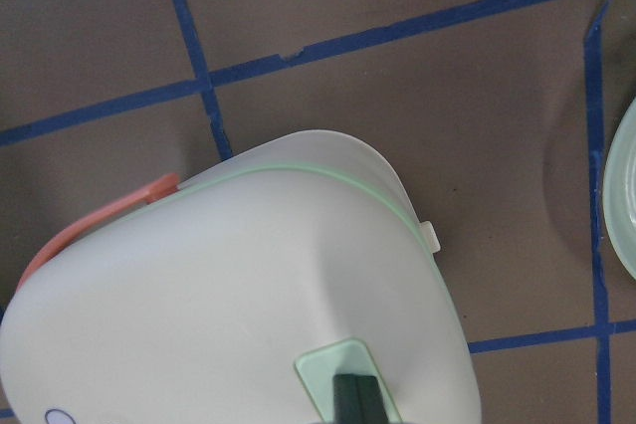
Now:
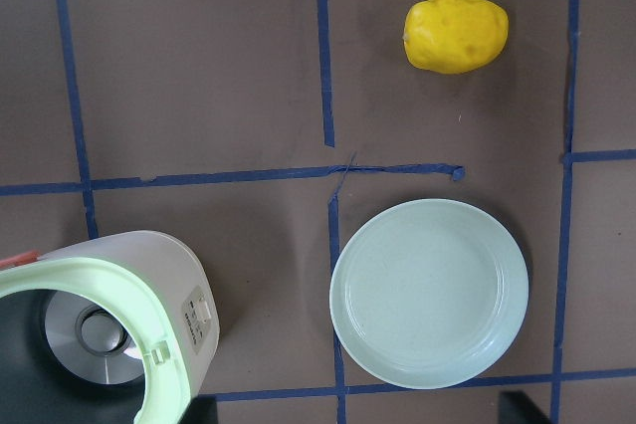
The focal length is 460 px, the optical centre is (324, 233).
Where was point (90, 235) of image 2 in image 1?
[221, 155]
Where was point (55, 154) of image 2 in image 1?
[154, 42]
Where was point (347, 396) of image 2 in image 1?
[613, 337]
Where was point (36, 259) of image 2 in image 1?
[176, 188]
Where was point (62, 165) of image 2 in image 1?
[166, 57]
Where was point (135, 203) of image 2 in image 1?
[278, 96]
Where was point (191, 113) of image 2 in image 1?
out of view
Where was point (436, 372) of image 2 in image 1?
out of view
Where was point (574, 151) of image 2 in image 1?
out of view
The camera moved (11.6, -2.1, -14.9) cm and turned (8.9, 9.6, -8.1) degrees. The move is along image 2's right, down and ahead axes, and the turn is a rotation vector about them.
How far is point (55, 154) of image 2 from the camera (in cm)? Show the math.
In image 1: (154, 42)
Lens distortion: small
With the camera's turn undone = (154, 42) rotated by (-8.9, -9.6, 8.1) degrees = (98, 83)
Shift in y = 83 − 154 = -71 px
Pixels from centre = 83 − 233 = -150 px
Depth = (focal length × move down − pixels from centre × move ahead) / shift = (460 × (-2.1) − (-150) × (-14.9)) / (-71) = (-966 − 2235) / (-71) = -3201 / (-71) = 45.1 cm
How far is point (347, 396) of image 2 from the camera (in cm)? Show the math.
In image 1: (613, 337)
Lens distortion: small
With the camera's turn undone = (613, 337) rotated by (-8.9, -9.6, 8.1) degrees = (506, 437)
Shift in x = 506 − 347 = 159 px
Pixels from centre = 506 − 324 = 182 px
Depth = (focal length × move right − pixels from centre × move ahead) / shift = (460 × 11.6 − 182 × (-14.9)) / 159 = (5336 − (-2711.8)) / 159 = 8047.8 / 159 = 50.6 cm
